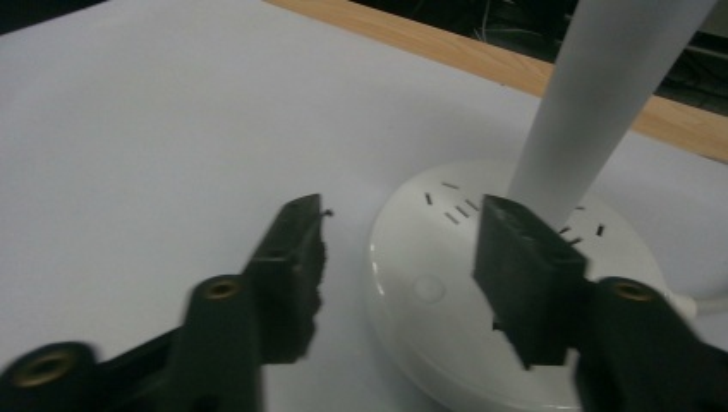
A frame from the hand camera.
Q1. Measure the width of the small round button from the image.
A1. Around 0.011 m across.

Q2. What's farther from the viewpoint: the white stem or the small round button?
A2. Looks like the small round button.

